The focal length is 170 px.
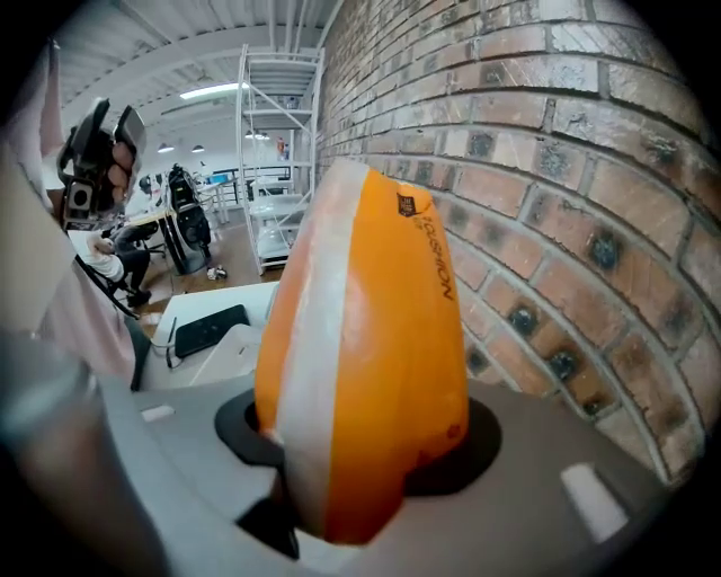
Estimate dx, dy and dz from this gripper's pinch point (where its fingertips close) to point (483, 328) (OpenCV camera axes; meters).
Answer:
(0.203, 0.017, 0.121)

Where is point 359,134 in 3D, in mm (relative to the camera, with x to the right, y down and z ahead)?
(4, -534, 495)

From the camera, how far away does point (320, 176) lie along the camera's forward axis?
1167 millimetres

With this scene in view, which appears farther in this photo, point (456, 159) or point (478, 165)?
point (456, 159)

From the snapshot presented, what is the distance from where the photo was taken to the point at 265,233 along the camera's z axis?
182.8cm

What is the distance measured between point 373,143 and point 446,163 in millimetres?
314

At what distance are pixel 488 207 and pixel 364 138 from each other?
0.51 m

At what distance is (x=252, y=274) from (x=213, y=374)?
162.2 centimetres

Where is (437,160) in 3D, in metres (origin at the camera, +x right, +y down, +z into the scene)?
(0.143, -0.223, 0.253)

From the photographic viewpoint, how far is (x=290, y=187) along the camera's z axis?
2.13 m

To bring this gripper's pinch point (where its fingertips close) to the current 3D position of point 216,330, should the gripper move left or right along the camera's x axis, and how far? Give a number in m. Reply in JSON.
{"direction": "left", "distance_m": 0.261}

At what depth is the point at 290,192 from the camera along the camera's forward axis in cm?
218.4

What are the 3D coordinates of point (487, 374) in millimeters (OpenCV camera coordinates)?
(210, 149, 220)

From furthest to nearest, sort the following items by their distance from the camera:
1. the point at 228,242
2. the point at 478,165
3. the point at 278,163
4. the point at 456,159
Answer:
the point at 228,242 > the point at 278,163 > the point at 456,159 > the point at 478,165

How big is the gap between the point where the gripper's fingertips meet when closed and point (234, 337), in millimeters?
226

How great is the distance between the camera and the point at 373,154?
0.45 metres

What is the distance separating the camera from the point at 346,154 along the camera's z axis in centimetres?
63.8

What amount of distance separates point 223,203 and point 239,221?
1.769 ft

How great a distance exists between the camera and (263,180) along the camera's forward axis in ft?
6.12

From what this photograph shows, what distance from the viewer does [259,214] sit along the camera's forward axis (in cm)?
130.3

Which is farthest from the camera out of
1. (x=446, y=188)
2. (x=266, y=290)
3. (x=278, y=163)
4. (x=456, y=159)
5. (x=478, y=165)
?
(x=278, y=163)

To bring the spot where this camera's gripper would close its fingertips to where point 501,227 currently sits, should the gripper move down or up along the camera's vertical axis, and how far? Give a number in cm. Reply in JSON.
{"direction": "up", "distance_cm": 12.9}

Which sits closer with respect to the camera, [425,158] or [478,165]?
[478,165]

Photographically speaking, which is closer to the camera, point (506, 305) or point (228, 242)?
point (506, 305)

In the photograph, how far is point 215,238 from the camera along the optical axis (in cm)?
205.4

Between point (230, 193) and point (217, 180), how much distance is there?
45.1 centimetres

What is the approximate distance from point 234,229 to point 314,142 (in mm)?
2095
